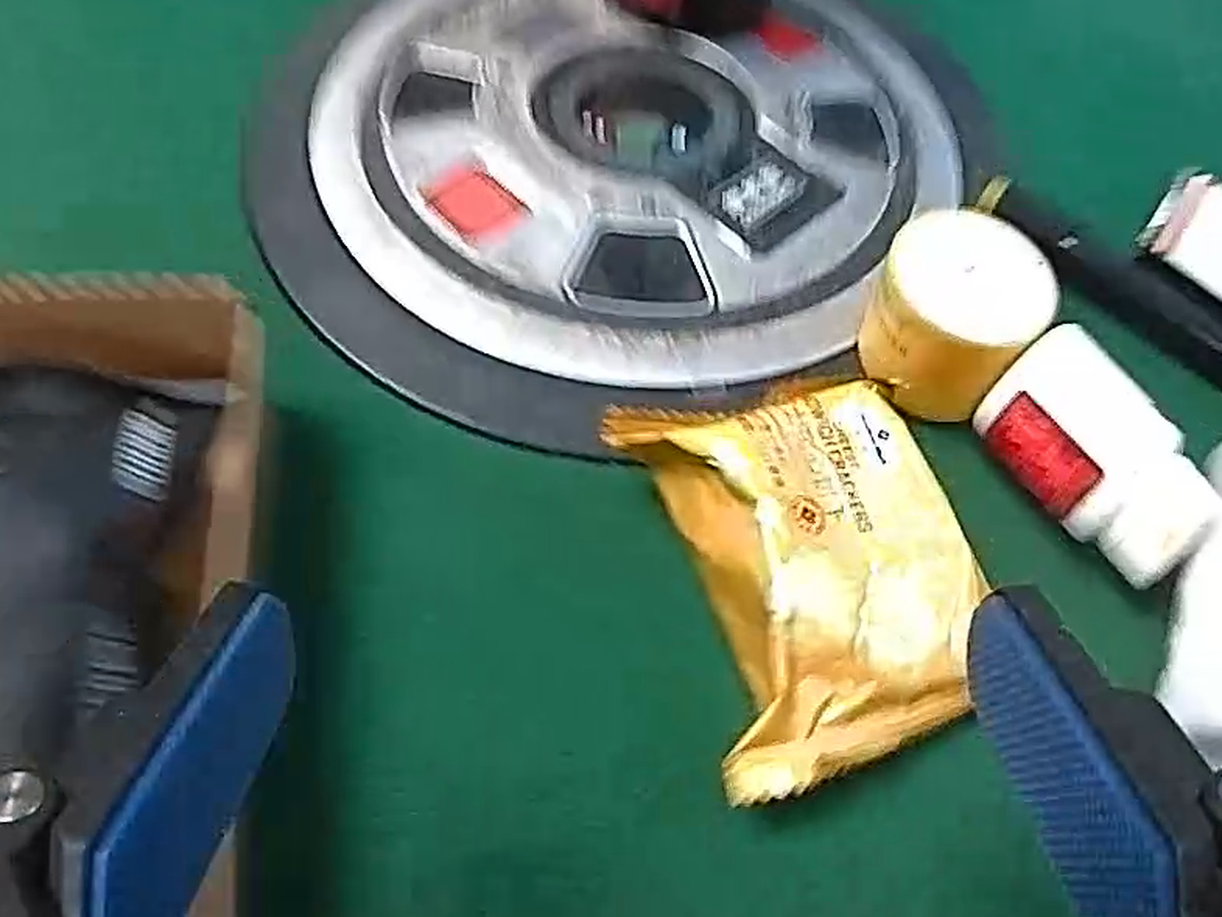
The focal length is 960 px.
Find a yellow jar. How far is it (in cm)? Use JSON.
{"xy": [956, 312], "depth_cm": 19.7}
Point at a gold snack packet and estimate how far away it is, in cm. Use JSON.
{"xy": [832, 576], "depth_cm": 16.7}
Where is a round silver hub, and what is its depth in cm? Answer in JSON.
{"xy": [637, 203], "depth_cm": 25.1}
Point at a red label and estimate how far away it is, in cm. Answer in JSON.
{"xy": [1088, 467], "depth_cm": 18.7}
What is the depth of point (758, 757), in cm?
15.8
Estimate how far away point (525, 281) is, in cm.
23.3
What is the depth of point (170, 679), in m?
0.085
